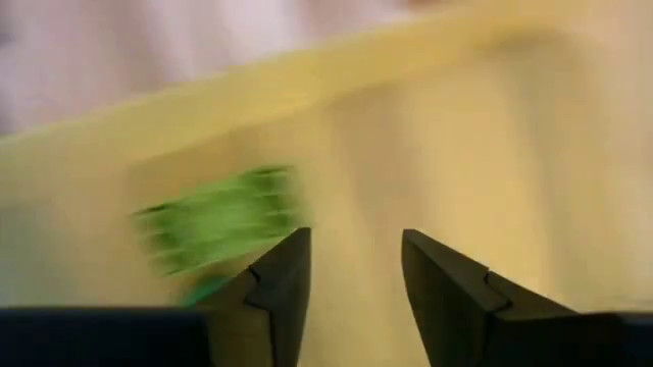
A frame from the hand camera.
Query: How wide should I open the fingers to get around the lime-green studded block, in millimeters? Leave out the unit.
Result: 35
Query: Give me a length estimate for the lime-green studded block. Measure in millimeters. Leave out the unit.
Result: 69
